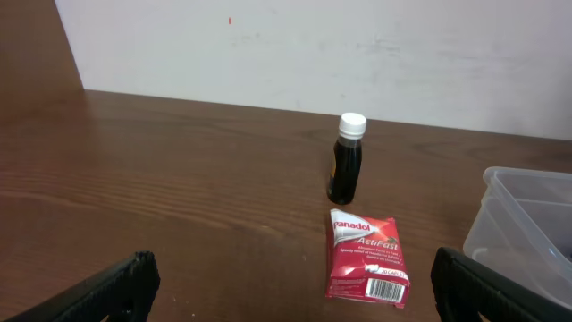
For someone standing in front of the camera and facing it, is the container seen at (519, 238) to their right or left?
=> left
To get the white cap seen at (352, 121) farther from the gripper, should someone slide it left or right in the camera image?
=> right
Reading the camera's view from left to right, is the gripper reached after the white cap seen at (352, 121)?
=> no
